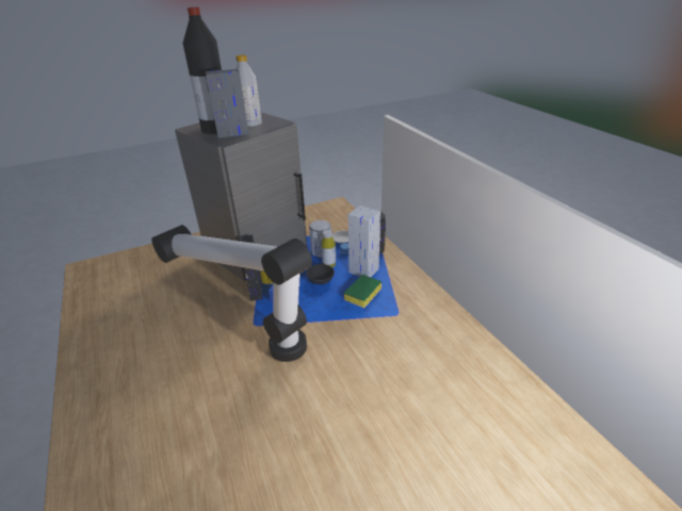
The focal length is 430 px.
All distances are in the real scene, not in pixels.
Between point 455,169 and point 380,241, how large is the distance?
344mm

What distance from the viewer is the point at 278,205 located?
135.9 centimetres

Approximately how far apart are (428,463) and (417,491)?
6.3 cm

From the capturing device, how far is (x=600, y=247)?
1.030 meters

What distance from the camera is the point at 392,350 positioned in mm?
1134

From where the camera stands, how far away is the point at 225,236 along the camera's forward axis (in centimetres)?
134.8

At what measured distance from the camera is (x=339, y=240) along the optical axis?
1.575 metres

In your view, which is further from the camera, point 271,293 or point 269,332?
point 271,293

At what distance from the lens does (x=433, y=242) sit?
5.535ft

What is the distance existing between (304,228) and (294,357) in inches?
20.54

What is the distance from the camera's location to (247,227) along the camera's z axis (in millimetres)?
1300

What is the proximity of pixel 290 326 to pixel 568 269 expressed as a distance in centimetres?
73.7

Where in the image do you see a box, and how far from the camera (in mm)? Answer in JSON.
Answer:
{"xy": [227, 102], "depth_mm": 1158}

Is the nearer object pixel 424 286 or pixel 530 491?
pixel 530 491

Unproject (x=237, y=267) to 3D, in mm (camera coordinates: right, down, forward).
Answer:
(-334, 39, 1388)

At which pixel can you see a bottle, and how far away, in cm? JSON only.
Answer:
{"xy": [328, 248], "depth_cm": 139.7}

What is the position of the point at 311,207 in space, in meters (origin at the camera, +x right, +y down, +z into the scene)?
(-0.122, -0.202, 1.799)

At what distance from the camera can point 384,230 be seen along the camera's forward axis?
144.8 centimetres

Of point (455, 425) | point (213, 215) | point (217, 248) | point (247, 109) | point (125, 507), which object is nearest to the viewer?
point (125, 507)
